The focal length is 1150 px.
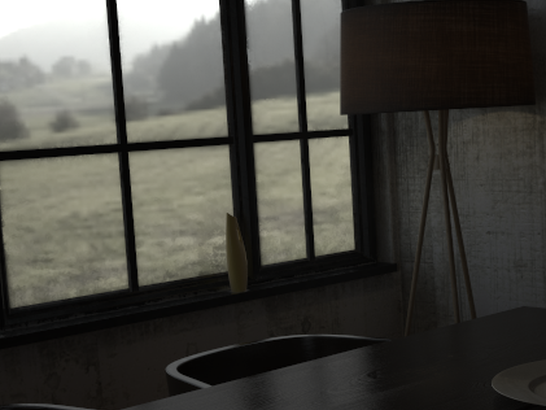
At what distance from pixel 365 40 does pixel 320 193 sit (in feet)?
3.31

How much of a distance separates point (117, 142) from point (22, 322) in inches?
29.8

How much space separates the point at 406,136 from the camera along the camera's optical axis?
5098 millimetres

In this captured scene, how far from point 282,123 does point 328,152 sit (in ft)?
0.96

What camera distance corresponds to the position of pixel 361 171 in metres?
5.15

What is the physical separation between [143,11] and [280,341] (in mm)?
1490

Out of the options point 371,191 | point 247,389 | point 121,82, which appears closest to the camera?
point 247,389

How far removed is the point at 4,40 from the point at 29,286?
0.85m

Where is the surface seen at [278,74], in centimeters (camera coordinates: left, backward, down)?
(-2, -484, -54)

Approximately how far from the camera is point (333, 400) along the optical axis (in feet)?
8.94

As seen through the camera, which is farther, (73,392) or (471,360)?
(73,392)

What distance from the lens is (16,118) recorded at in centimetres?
407

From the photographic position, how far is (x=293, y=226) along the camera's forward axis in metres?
4.91

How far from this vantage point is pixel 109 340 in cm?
420

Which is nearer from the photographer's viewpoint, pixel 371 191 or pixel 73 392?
pixel 73 392

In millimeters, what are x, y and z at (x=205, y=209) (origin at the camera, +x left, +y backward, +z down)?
(265, -4605, 20)

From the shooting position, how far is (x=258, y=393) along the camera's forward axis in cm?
284

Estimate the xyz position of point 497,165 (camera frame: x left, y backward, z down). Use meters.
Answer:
(-0.93, -4.73, -0.16)

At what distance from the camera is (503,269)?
4.75 meters

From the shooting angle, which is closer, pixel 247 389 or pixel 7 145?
pixel 247 389

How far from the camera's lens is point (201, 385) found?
3033 mm

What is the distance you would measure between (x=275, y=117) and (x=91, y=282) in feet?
3.60

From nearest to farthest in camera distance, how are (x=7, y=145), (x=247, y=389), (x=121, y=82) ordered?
(x=247, y=389), (x=7, y=145), (x=121, y=82)
